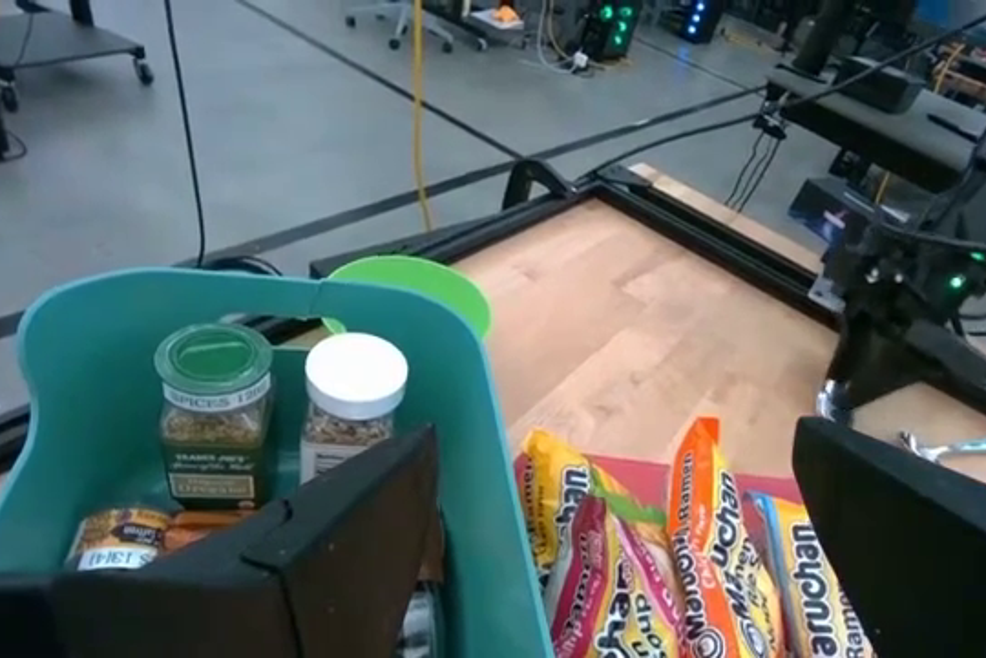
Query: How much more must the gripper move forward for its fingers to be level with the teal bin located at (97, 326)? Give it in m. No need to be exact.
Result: 0.14 meters
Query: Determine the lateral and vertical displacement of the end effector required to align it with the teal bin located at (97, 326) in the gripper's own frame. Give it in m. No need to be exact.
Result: Left: 0.21 meters, then down: 0.03 meters
